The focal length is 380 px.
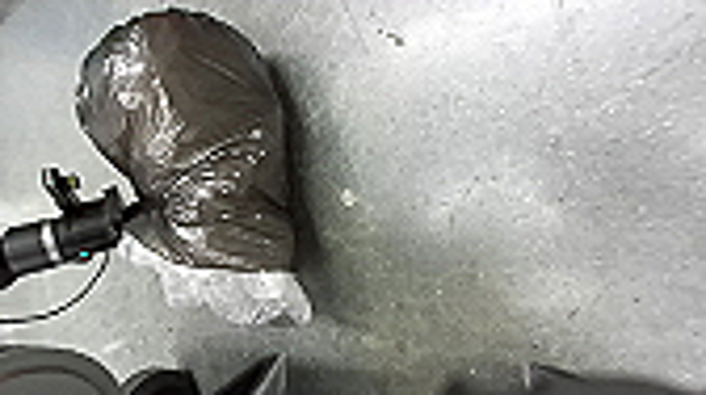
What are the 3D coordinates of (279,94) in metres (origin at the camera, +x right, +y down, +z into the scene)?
(-0.092, -0.131, 0.480)

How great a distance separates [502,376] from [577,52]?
291 mm

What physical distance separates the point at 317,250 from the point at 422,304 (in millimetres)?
145

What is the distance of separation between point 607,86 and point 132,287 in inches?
32.90

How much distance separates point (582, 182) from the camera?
304 mm

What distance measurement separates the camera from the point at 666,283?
0.28m

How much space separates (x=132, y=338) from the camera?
78.3 centimetres

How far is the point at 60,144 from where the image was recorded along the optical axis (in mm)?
893

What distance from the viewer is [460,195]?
362mm

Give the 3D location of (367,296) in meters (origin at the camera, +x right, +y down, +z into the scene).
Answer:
(0.018, 0.113, 0.433)

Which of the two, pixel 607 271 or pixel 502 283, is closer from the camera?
pixel 607 271

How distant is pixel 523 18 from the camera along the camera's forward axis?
31.7 cm

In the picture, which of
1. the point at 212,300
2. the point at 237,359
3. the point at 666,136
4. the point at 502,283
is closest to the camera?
the point at 666,136

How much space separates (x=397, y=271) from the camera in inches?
16.10

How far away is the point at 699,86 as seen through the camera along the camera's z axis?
258 mm

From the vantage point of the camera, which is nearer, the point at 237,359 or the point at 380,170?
the point at 380,170

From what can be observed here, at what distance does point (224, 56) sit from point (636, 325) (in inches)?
16.91

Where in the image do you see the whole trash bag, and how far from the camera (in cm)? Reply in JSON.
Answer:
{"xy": [199, 136], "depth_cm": 36.4}
